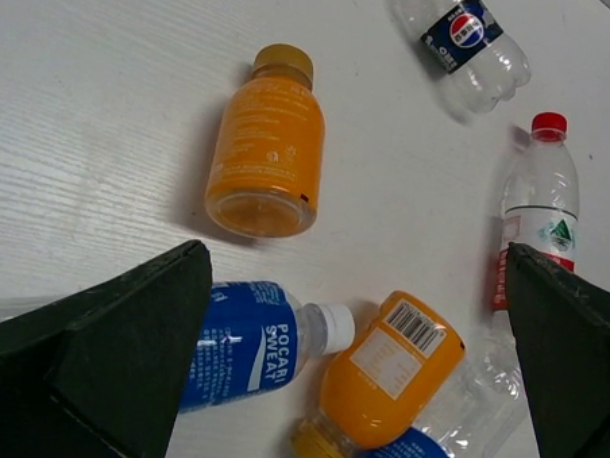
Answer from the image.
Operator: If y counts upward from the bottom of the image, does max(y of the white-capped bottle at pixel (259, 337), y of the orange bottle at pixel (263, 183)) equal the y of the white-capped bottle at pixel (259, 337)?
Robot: no
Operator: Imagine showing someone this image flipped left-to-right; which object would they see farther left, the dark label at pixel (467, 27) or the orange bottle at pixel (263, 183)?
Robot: the dark label
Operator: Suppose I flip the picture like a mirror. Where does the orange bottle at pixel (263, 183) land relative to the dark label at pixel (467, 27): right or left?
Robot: right
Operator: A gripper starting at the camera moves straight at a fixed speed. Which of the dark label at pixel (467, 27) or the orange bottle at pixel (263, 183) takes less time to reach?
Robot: the orange bottle
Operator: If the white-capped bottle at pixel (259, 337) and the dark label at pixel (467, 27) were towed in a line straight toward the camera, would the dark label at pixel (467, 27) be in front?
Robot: no
